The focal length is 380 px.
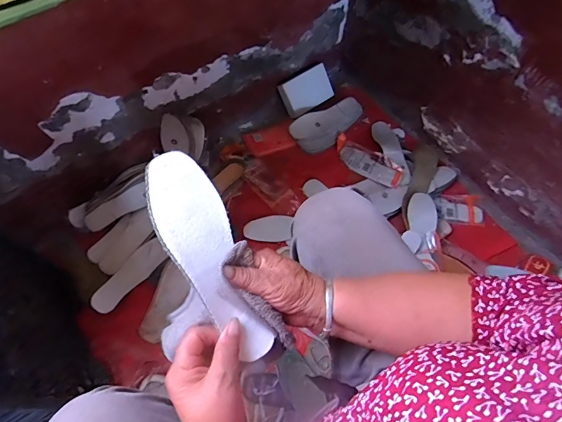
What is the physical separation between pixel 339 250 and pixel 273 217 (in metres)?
0.502

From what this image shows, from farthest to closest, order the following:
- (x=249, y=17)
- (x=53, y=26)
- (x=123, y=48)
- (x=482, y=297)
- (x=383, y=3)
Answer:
(x=383, y=3) > (x=249, y=17) > (x=123, y=48) > (x=53, y=26) > (x=482, y=297)

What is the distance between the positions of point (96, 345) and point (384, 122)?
0.966m

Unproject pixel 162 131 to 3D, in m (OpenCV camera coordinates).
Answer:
(-0.291, -0.195, 0.922)

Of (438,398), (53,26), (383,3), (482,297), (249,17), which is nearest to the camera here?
(438,398)

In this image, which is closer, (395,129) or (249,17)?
(249,17)

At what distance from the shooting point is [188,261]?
14.36 inches

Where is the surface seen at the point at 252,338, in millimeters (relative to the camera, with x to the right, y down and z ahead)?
(-28, 125, 369)

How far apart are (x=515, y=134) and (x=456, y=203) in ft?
0.728

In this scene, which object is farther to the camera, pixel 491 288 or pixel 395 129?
pixel 395 129

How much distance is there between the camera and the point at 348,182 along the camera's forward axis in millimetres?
1027

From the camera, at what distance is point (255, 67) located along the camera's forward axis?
100.1cm

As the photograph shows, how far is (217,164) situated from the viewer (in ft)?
3.404

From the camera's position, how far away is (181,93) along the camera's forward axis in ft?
2.899

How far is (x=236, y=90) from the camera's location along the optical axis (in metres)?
1.013

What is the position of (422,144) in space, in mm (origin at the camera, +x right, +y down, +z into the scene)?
(407, -191, 1084)

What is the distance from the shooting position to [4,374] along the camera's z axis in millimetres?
496

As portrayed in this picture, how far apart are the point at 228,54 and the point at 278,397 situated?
2.542ft

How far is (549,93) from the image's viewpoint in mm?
743

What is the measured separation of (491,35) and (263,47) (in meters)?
0.516

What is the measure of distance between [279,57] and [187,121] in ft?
1.053

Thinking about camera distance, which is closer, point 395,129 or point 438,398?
point 438,398

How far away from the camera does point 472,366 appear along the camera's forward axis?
0.926ft
